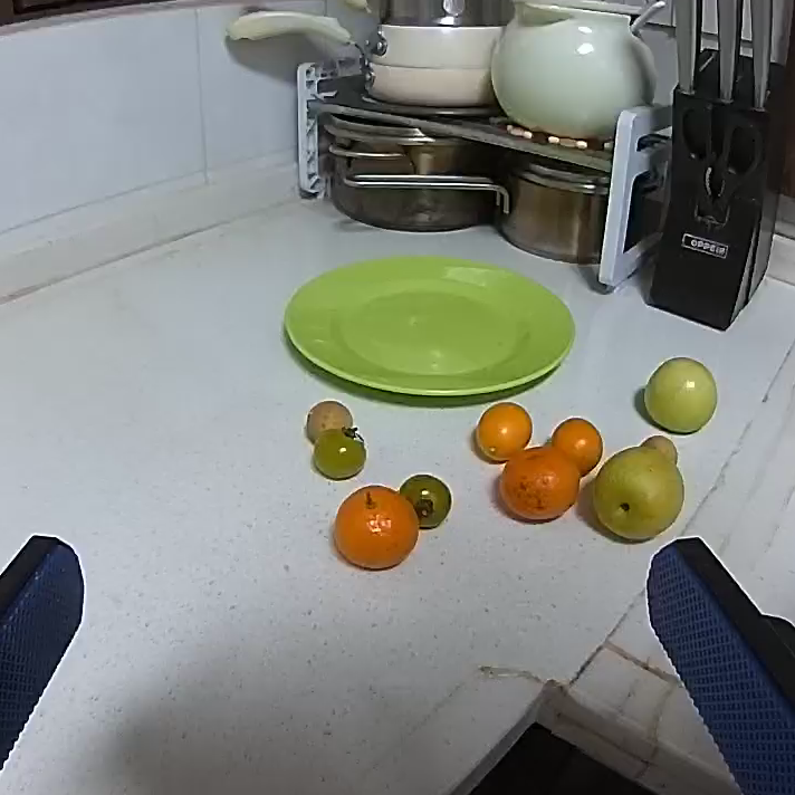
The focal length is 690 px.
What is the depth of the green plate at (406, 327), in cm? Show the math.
Real size ≈ 22.0 cm
Edges: (285, 327), (573, 327)
Apparent size = 573 - 285 = 288 px
Distance = focal length × real size / apparent size = 690 × 22.0 / 288 = 52.7 cm
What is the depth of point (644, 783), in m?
0.239
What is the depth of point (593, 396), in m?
0.464
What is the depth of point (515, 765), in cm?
26.0
